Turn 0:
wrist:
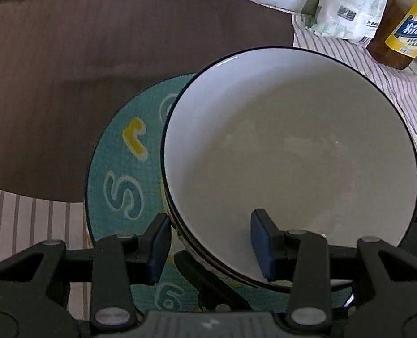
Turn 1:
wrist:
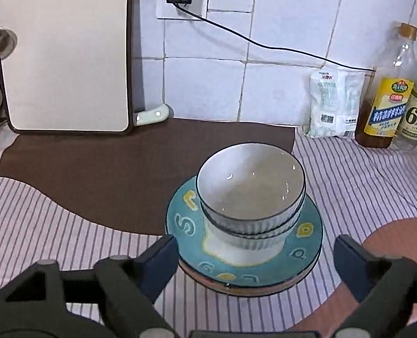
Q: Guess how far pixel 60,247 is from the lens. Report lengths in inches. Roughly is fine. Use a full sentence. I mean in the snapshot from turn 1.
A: Measured from the camera, pixel 60,247 is 16 inches away.
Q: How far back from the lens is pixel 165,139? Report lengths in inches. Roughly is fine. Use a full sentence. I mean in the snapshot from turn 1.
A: The estimated depth of pixel 165,139 from the camera is 24 inches.
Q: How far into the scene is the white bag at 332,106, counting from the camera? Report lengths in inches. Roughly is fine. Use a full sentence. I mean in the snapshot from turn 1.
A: Relative to the camera, the white bag at 332,106 sits at a depth of 23 inches.
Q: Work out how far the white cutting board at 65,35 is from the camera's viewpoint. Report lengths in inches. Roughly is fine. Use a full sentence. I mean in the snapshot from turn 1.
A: The white cutting board at 65,35 has a depth from the camera of 20 inches.
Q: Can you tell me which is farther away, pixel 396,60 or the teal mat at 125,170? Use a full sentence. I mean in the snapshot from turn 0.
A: Comparing the teal mat at 125,170 and pixel 396,60, the more distant object is pixel 396,60.
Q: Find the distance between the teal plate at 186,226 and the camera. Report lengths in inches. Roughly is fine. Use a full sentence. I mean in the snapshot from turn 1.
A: The distance from the camera to the teal plate at 186,226 is 17 inches.
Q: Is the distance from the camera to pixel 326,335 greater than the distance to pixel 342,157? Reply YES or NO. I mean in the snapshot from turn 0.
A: NO
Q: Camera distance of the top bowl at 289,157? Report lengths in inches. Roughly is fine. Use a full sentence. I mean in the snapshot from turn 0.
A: The camera sees the top bowl at 289,157 at a depth of 7 inches.
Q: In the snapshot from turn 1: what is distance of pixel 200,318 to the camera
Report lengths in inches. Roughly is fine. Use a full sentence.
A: Seen from the camera, pixel 200,318 lies at a depth of 14 inches.
